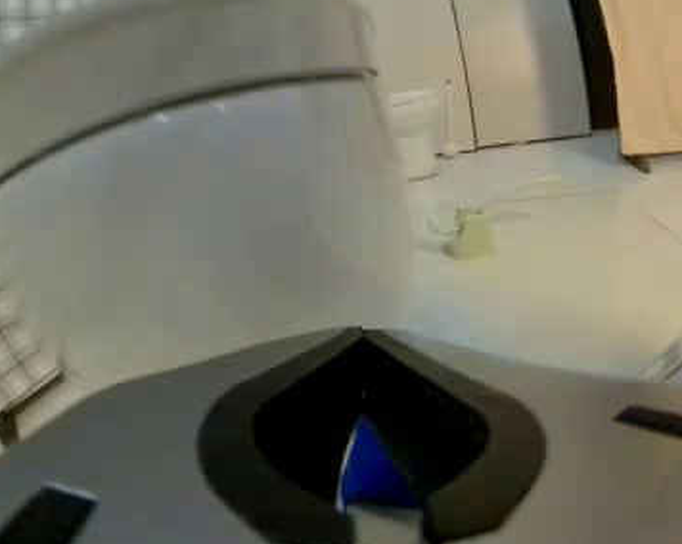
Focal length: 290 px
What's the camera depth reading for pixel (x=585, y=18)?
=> 637 mm
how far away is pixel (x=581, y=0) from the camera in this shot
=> 600 mm
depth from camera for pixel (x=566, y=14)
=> 693 mm
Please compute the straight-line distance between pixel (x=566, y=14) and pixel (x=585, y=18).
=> 94 mm
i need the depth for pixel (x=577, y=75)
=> 831 mm
